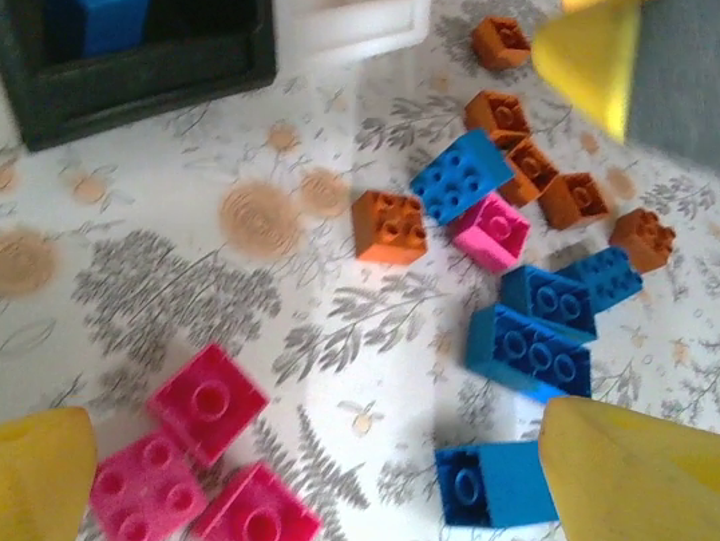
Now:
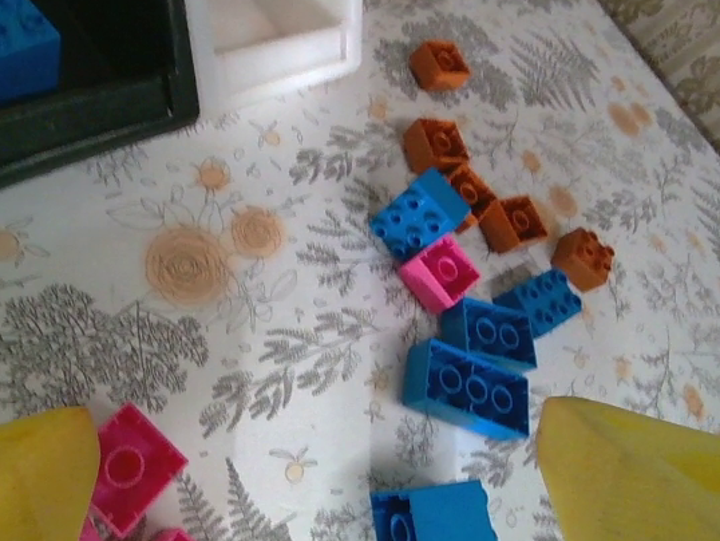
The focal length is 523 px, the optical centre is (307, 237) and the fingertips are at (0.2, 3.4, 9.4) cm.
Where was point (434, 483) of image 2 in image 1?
[500, 443]
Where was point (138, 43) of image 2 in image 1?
[219, 2]
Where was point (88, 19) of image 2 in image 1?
out of view
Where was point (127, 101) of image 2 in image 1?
[211, 55]
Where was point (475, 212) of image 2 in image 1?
[538, 186]
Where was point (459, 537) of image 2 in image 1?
[522, 494]
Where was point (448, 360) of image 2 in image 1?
[512, 326]
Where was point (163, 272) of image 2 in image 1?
[238, 225]
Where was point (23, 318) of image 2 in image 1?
[109, 259]
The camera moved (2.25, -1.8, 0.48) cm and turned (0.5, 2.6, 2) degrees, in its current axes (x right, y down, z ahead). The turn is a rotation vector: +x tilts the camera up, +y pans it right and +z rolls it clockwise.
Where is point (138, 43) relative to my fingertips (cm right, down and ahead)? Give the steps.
In image 1: (219, 2)
Lens distortion: small
Corrected for the turn = (219, 2) rotated by (-0.5, -2.6, -2) degrees = (187, 9)
Disparity in x = 187 - 138 = 49 px
Pixels from centre = 187 - 307 = -120 px
Depth = (focal length * move right - pixels from centre * move ahead) / disparity = (523 * 2.25 - (-120) * 0.48) / 49 = (1176.75 - (-57.6)) / 49 = 1234.35 / 49 = 25.2 cm
Right of the camera = (x - centre x) * depth / focal length = (138 - 307) * 25.2 / 523 = -8.1 cm
Down from the camera = (y - centre y) * depth / focal length = (43 - 237) * 25.2 / 523 = -9.3 cm
Offset = (right, down, depth) - fingertips = (-8.1, -9.3, 25.2) - (0.2, 3.4, 9.4) = (-8.3, -12.7, 15.8) cm
Is that point where the fingertips would close? no
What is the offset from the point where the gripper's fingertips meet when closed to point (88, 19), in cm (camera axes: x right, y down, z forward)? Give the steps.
In image 1: out of view, so can't triangulate
Depth ≈ 26.7 cm
Right of the camera ≈ -11.3 cm
Down from the camera ≈ -11.3 cm
Offset = (right, down, depth) - fingertips = (-11.3, -11.3, 26.7) - (0.2, 3.4, 9.4) = (-11.5, -14.7, 17.3) cm
Is that point where the fingertips would close? no
